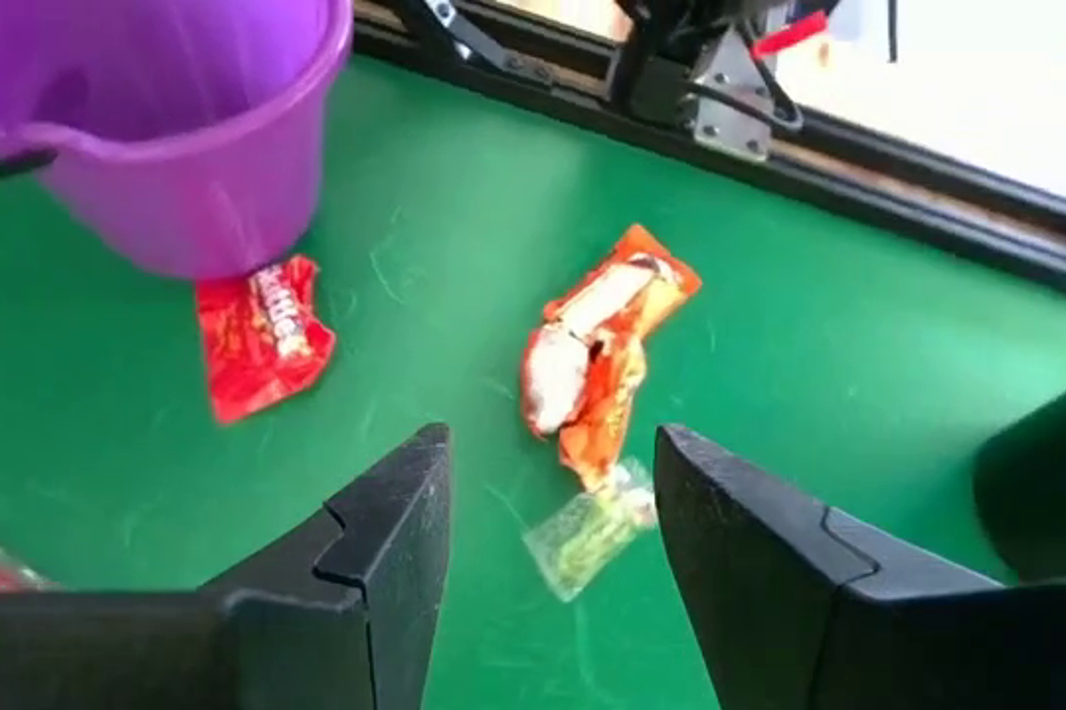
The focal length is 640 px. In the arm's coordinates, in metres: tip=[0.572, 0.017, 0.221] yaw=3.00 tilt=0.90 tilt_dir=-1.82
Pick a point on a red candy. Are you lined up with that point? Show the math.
Red candy: at (267, 339)
Going straight down, the gripper lands at: (470, 630)
Gap right in the image ≈ -0.108 m
Gap up in the image ≈ 0.130 m
Image right, in the arm's axes = (cos(yaw), sin(yaw)) = (cos(3.00), sin(3.00)) = (-0.990, 0.141)
Image up, in the arm's axes = (-sin(yaw), cos(yaw)) = (-0.141, -0.990)
Move = gap right × image right + gap up × image up = -0.108 × (-0.990, 0.141) + 0.130 × (-0.141, -0.990) = (0.089, -0.144) m
New position = tip + move = (0.572, 0.017) + (0.089, -0.144) = (0.661, -0.127) m
Length of the move = √(0.089² + (-0.144)²) = 0.169 m
Lined up (within 0.02 m)? 0.169 ≥ 0.02, so no
